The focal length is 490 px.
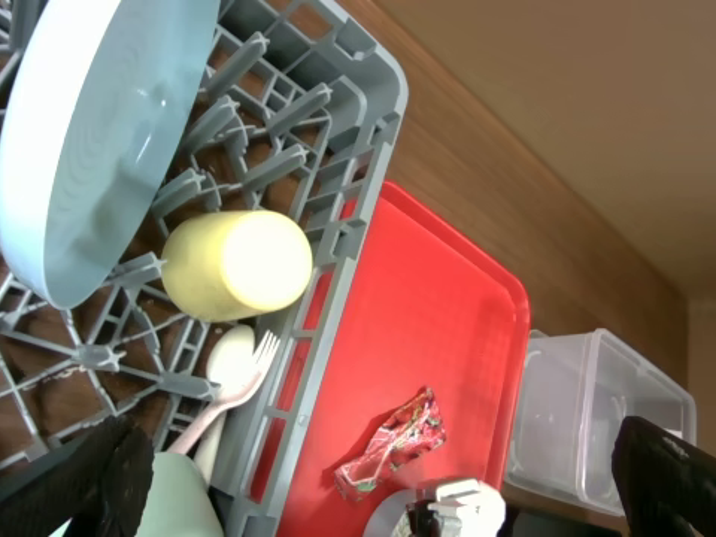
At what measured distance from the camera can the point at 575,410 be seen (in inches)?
19.47

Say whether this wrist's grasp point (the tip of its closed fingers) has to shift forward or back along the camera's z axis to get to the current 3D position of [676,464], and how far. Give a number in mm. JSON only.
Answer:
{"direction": "back", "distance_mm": 23}

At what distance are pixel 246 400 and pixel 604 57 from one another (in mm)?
477

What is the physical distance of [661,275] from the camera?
874 mm

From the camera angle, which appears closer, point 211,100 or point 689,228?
point 211,100

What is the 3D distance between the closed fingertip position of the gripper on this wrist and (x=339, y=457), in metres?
0.34

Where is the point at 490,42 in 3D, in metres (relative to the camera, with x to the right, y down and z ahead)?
(0.142, -0.242, 0.511)

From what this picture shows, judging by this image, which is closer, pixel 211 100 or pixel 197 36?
pixel 197 36

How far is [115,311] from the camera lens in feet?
1.03

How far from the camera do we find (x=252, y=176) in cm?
35.7

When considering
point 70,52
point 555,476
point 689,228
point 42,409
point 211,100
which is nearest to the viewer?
point 70,52

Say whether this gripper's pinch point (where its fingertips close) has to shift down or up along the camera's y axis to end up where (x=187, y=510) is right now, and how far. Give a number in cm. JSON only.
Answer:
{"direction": "down", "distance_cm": 8.5}

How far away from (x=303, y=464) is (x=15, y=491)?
13.81 inches

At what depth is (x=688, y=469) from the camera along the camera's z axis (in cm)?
7.0

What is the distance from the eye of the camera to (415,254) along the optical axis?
1.617 feet

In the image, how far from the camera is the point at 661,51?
0.46 meters

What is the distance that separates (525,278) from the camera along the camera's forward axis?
2.003ft

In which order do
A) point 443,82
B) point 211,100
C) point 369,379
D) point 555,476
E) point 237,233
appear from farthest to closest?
1. point 443,82
2. point 555,476
3. point 369,379
4. point 211,100
5. point 237,233

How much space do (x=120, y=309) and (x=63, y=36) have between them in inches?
8.10

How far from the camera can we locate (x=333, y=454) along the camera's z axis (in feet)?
1.34

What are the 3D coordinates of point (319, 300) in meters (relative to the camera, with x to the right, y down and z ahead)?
(-0.027, 0.023, 0.352)

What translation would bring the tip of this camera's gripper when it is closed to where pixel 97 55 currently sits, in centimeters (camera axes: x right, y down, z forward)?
(-8.1, -9.7, 5.2)

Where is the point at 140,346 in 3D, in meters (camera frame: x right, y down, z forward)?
(-0.141, 0.051, 0.322)

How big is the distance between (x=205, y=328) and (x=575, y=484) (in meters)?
0.38

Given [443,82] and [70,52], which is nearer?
[70,52]

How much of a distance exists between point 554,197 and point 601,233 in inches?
5.59

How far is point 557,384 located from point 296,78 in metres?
0.41
